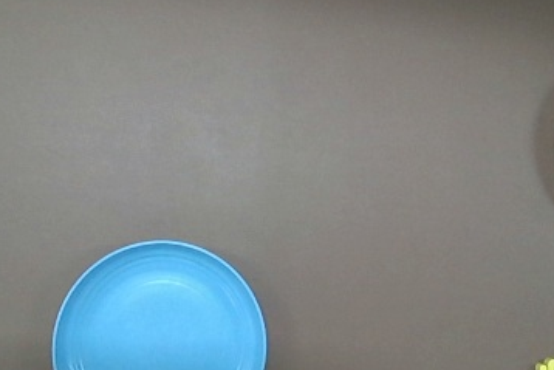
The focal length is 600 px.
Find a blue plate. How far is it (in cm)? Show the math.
Location: (160, 327)
Endpoints: (53, 348), (265, 348)
Span in pixels = 265 - 53 = 212 px
True span ≈ 19.7 cm
Distance = focal length * true span / span in pixels = 600 * 19.7 / 212 = 55.8 cm
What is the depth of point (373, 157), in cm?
61.5
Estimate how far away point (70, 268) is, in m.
0.578
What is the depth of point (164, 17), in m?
0.606
